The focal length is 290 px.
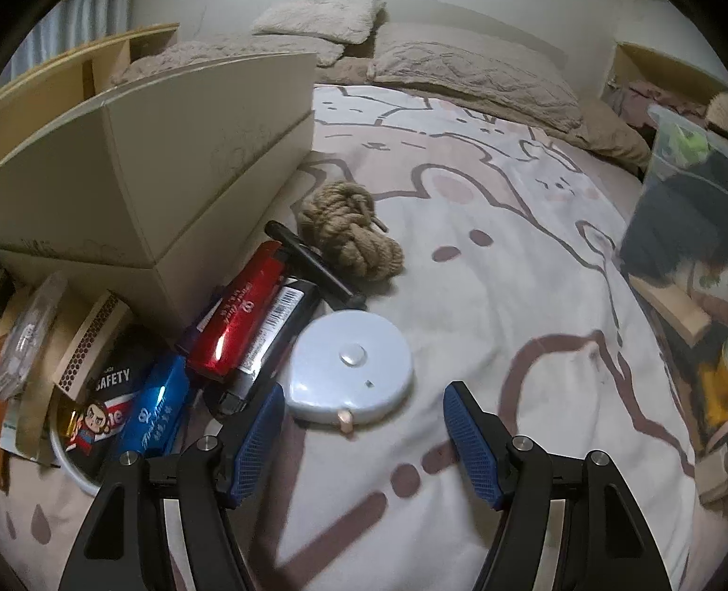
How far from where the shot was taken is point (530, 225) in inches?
9.50

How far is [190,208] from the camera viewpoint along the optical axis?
112 mm

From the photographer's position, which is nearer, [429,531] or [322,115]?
[429,531]

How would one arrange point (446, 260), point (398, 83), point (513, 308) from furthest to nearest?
point (398, 83), point (446, 260), point (513, 308)

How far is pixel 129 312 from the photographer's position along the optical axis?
0.357ft

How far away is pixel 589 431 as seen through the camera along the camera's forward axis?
0.107 metres

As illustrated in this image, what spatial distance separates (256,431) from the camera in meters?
0.077

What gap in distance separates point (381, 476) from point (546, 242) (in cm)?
23.7

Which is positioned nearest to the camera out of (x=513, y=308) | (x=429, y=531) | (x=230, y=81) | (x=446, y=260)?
(x=429, y=531)

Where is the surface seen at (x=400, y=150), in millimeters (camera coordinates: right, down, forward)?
(44, -178, 325)

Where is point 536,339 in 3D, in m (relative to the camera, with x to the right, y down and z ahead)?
(0.101, 0.025, 0.148)

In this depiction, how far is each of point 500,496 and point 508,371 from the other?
0.293 ft

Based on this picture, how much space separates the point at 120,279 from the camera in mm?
99

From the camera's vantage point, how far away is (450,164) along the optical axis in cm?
31.2

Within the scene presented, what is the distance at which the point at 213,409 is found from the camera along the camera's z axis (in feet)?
0.347

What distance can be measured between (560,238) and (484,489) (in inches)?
10.27

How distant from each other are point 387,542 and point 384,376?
6.7 centimetres

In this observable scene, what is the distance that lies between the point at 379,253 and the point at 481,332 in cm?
7.0

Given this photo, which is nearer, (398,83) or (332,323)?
(332,323)

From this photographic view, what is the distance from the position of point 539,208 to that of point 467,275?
18.4 centimetres

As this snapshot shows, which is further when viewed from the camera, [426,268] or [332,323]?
[426,268]

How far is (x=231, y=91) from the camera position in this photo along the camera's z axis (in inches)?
4.35

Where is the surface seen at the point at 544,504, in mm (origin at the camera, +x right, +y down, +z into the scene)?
(41, 47, 44)
